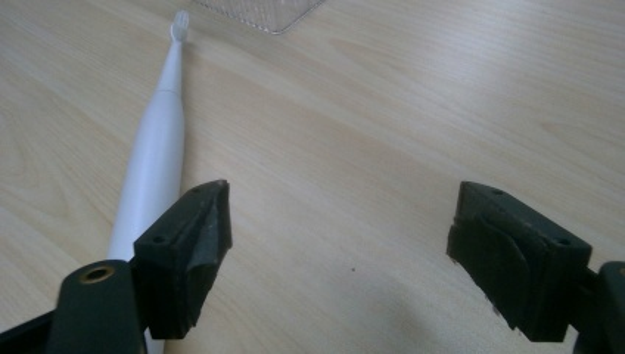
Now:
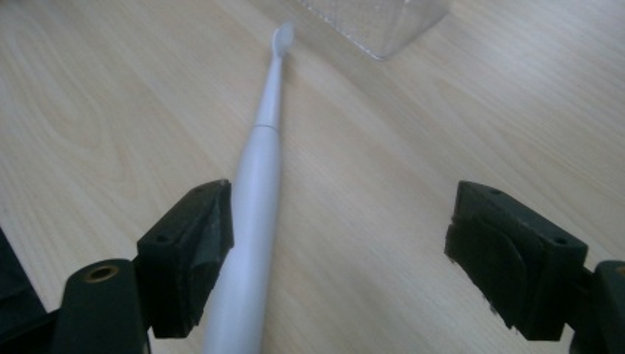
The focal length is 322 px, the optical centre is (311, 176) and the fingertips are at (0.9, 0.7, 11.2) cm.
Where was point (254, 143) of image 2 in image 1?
[153, 106]
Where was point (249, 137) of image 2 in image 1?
[150, 104]
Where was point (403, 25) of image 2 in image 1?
[293, 4]
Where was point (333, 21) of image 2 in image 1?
[232, 14]
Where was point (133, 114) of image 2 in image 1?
[37, 116]
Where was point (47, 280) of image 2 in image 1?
out of view
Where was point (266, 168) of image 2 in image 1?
[166, 123]
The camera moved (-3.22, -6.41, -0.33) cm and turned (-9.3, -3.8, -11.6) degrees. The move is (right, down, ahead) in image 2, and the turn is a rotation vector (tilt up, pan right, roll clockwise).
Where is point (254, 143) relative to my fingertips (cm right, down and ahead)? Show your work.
Match in image 1: (153, 106)
Lens distortion: small
With the camera's turn undone = (153, 106) rotated by (9.3, 3.8, 11.6) degrees = (193, 22)
Disparity in y = 22 - 143 = -121 px
Pixels from centre = 22 - 176 = -154 px
Depth = (focal length · move down - pixels from centre · move ahead) / disparity = (322 · (-6.41) - (-154) · (-0.33)) / (-121) = (-2064.02 - 50.82) / (-121) = -2114.84 / (-121) = 17.5 cm
Right of the camera = (x - centre x) · depth / focal length = (254 - 311) · 17.5 / 322 = -3.1 cm
Down from the camera = (y - centre y) · depth / focal length = (143 - 176) · 17.5 / 322 = -1.8 cm
From the fingertips = (right, down, depth) - fingertips = (-3.1, -1.8, 17.5) - (0.9, 0.7, 11.2) = (-4.0, -2.5, 6.3) cm
Is that point where the fingertips would close? no
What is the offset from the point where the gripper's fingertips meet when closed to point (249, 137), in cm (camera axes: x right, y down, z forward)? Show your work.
Match in image 1: (150, 104)
Lens distortion: small
With the camera's turn undone = (150, 104) rotated by (9.3, 3.8, 11.6) degrees = (191, 19)
Disparity in y = 19 - 137 = -118 px
Pixels from centre = 19 - 176 = -157 px
Depth = (focal length · move down - pixels from centre · move ahead) / disparity = (322 · (-6.41) - (-157) · (-0.33)) / (-118) = (-2064.02 - 51.81) / (-118) = -2115.83 / (-118) = 17.9 cm
Right of the camera = (x - centre x) · depth / focal length = (249 - 311) · 17.9 / 322 = -3.4 cm
Down from the camera = (y - centre y) · depth / focal length = (137 - 176) · 17.9 / 322 = -2.2 cm
From the fingertips = (right, down, depth) - fingertips = (-3.4, -2.2, 17.9) - (0.9, 0.7, 11.2) = (-4.3, -2.9, 6.7) cm
Is that point where the fingertips would close? no
